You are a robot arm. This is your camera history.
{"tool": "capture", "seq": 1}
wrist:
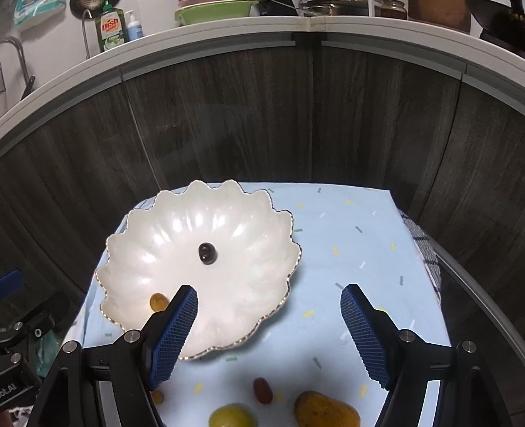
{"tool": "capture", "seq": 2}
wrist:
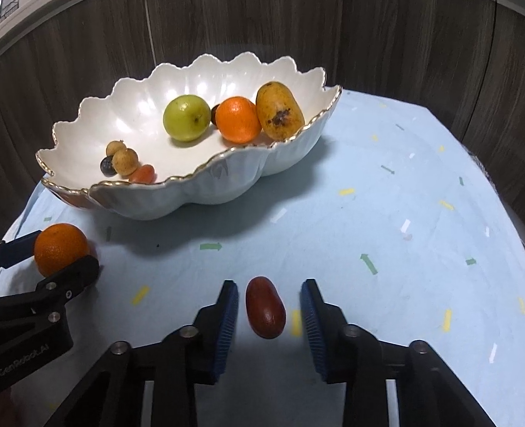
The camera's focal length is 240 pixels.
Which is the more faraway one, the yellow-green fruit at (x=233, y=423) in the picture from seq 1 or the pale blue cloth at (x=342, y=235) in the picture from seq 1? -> The pale blue cloth
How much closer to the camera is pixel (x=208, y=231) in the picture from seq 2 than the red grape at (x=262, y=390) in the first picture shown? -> 4.3 cm
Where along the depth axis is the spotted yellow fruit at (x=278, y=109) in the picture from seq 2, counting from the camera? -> ~17.6 cm
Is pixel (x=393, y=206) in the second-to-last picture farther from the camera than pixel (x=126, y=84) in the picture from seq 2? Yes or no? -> Yes
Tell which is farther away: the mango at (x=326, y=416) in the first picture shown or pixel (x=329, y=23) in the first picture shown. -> Pixel (x=329, y=23) in the first picture shown
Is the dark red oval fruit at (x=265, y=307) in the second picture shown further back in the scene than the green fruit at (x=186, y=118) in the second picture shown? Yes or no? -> No
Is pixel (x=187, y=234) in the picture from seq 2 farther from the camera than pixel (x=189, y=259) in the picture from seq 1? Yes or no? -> No
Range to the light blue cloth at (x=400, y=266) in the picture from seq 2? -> ~13.3 cm
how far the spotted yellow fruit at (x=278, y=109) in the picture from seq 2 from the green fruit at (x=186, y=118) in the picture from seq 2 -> ~8.7 cm
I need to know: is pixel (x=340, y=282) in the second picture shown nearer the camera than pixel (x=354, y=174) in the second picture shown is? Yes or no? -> Yes
